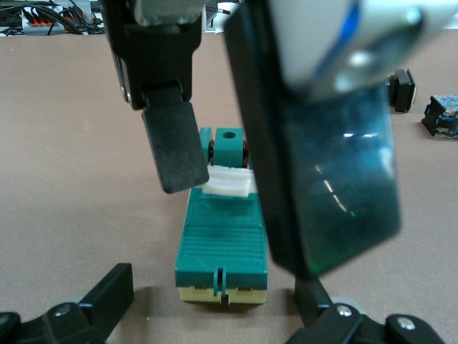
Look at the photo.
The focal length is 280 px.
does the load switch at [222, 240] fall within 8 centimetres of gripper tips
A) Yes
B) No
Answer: A
